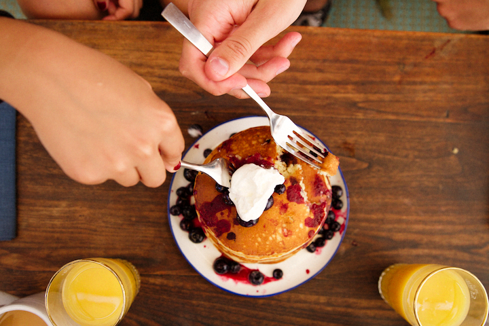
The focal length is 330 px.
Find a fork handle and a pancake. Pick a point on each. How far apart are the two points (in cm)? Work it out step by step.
Fork handle: at (204, 46), depth ≈ 30.4 cm
Pancake: at (275, 220), depth ≈ 33.2 cm
Gap in the image plane ≈ 18.0 cm
Depth gap = 33.2 - 30.4 = 2.8 cm
Distance = √(gap in the image plane² + depth gap²) = √(18.0² + 2.8²) = 18.2 cm
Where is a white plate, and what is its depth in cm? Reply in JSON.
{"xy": [210, 252], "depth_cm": 39.9}
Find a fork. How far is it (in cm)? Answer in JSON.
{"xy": [214, 170], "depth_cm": 33.0}
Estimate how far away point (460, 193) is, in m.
0.421
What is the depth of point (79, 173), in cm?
22.2
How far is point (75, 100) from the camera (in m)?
0.212
